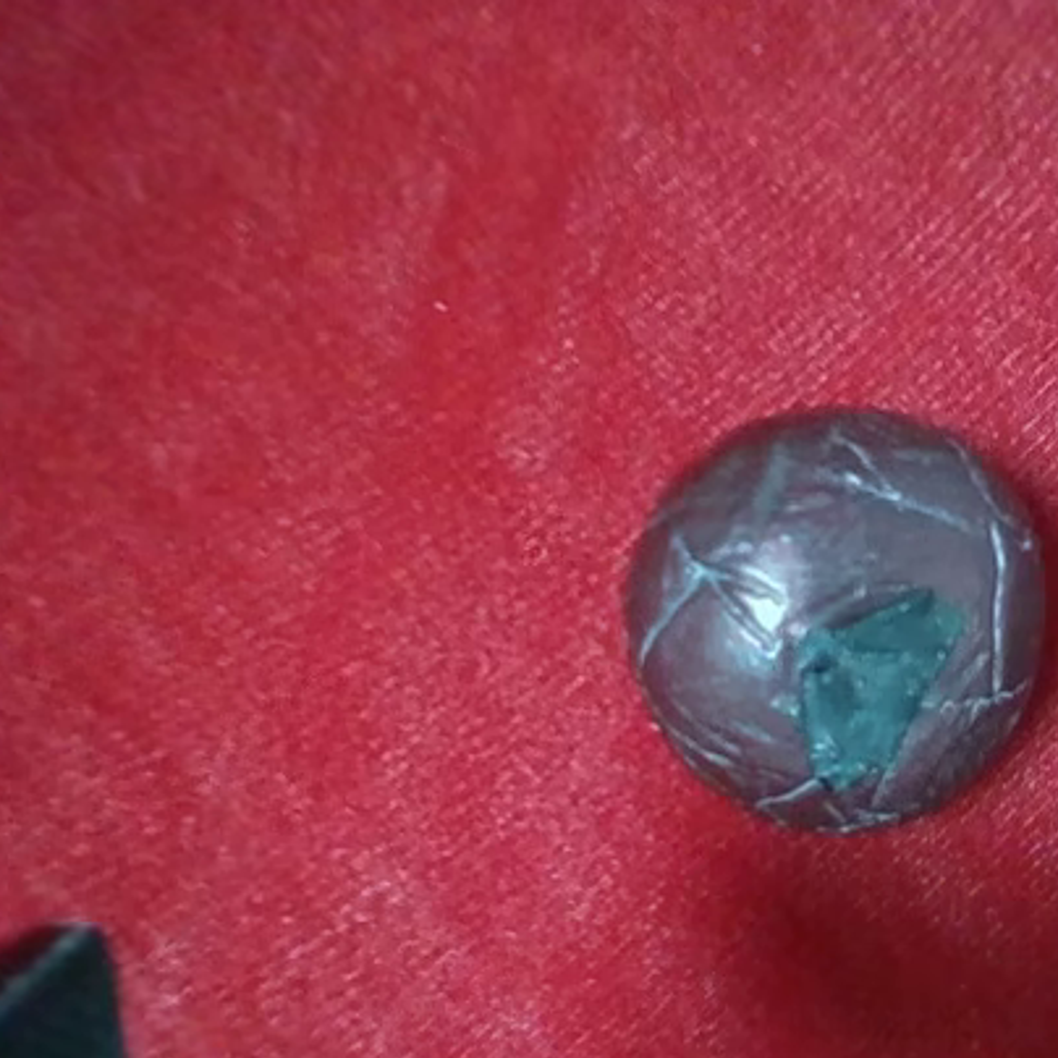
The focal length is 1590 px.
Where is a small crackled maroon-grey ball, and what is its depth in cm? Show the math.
Pixel: (836, 587)
Edge pixels: (834, 412), (834, 831)
Apparent size = 831 - 412 = 419 px
True size ≈ 5.2 cm
Depth = focal length × true size / apparent size = 1590 × 5.2 / 419 = 19.7 cm
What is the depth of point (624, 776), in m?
0.222
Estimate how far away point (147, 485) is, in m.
0.228
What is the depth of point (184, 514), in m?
0.227
